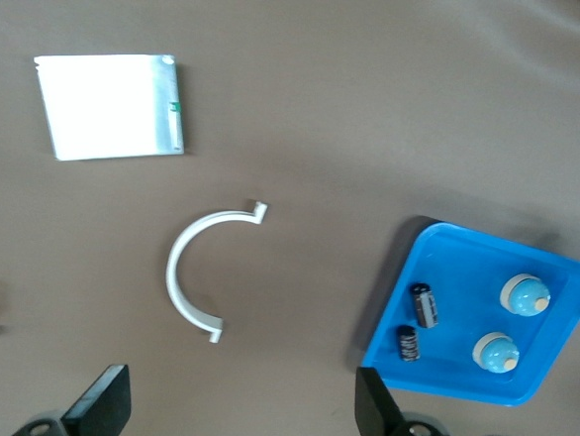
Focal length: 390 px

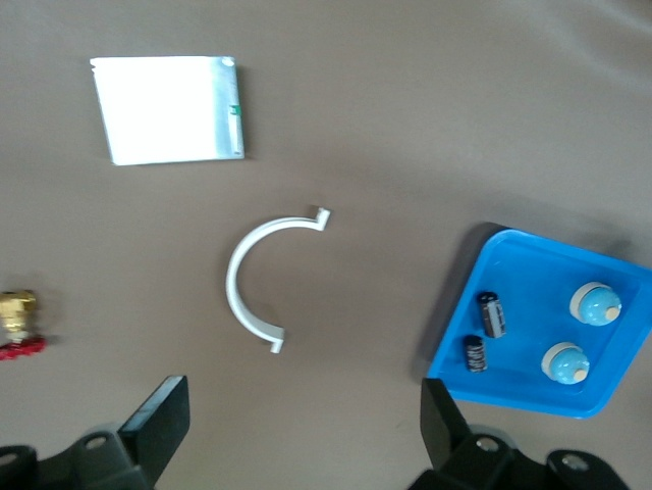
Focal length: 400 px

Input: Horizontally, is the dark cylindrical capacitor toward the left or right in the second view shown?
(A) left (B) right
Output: B
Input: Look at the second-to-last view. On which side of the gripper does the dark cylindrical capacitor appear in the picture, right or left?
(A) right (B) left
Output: A
